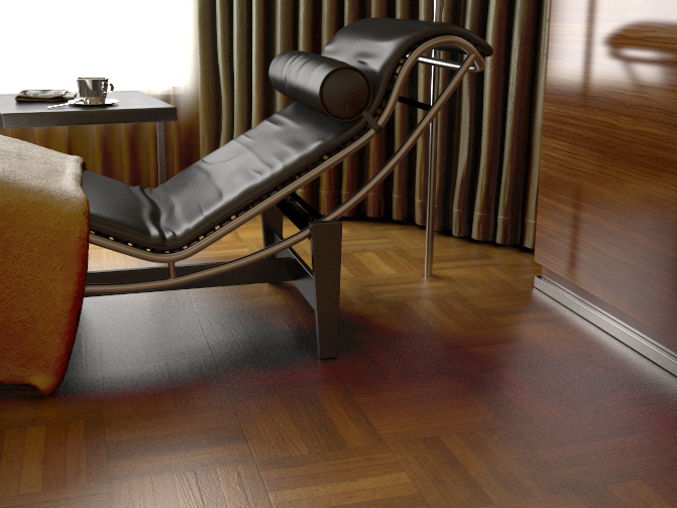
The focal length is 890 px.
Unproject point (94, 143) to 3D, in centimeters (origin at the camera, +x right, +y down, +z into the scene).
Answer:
(-100, -45, 367)

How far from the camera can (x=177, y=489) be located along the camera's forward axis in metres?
1.61

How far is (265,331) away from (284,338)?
0.07 m

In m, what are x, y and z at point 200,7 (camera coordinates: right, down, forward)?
(-0.55, -0.99, 3.54)

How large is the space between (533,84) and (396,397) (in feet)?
4.86

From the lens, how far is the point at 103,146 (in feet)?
12.1

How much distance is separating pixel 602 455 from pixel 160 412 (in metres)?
0.90

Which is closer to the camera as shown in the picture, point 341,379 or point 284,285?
point 341,379

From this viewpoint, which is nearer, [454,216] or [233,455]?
[233,455]

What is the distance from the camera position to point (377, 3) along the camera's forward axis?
3220 mm

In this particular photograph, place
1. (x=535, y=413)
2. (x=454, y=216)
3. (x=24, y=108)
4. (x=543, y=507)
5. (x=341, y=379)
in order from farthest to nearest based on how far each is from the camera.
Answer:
(x=454, y=216) → (x=24, y=108) → (x=341, y=379) → (x=535, y=413) → (x=543, y=507)

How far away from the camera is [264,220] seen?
267cm

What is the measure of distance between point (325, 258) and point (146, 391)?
0.50 metres

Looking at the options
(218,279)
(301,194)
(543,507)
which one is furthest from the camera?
(301,194)

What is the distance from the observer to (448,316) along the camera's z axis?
2.46 metres

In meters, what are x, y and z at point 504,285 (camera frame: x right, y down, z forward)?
(0.51, 0.10, 2.73)

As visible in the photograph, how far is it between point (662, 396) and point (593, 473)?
16.3 inches

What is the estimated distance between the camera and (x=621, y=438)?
1.79 metres

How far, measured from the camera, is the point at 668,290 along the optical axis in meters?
2.07

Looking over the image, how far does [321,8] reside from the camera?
11.0ft

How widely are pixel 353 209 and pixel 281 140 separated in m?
1.24

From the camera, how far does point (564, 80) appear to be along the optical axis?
2433mm

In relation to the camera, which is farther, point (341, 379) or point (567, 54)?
point (567, 54)
